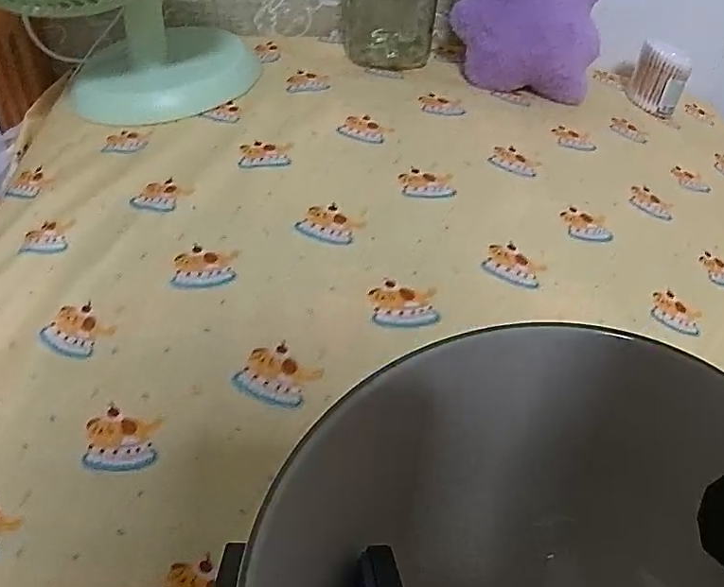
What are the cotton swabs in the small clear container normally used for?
Cleaning or applying makeup
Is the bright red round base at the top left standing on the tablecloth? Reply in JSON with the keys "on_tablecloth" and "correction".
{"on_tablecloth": true, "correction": "The round base is pale mint green, not bright red."}
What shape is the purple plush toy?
A star
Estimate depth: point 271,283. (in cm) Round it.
32
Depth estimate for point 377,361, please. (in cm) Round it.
29
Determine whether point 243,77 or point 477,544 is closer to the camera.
point 477,544
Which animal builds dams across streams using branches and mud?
The beaver
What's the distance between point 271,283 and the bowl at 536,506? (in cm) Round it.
22
